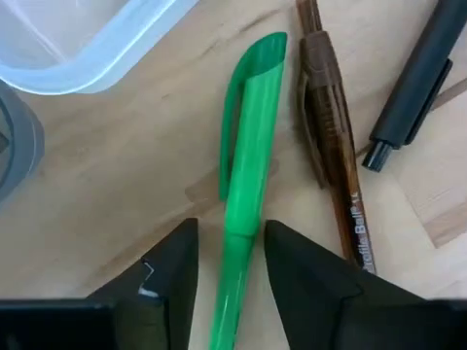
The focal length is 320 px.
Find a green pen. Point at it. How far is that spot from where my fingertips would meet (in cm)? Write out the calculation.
Where the fingertips would meet: pixel (232, 233), depth ~ 11.0 cm
Green pen: pixel (244, 185), depth ~ 9.9 cm
Forward = object depth - fingertip depth = 9.9 - 11.0 = -1.1 cm
Right of the fingertips ~ 0.3 cm
Down from the fingertips ~ -1.7 cm
Straight-line distance = sqrt(forward**2 + right**2 + down**2) = sqrt((-1.1)**2 + 0.3**2 + (-1.7)**2) = 2.0 cm
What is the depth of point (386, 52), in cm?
10.1
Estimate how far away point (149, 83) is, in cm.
10.2
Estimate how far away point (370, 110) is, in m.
0.10
